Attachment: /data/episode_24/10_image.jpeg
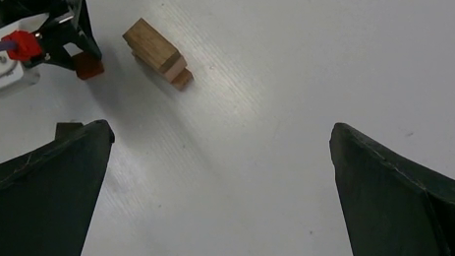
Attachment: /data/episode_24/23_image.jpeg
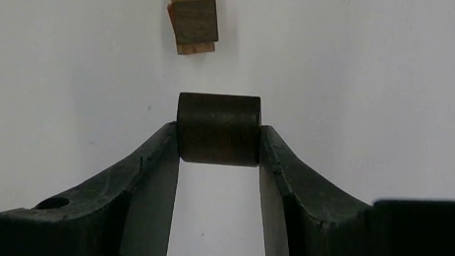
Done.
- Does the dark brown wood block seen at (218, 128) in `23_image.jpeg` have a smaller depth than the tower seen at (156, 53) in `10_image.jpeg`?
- yes
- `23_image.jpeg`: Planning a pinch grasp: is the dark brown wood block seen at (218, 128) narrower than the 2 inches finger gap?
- yes
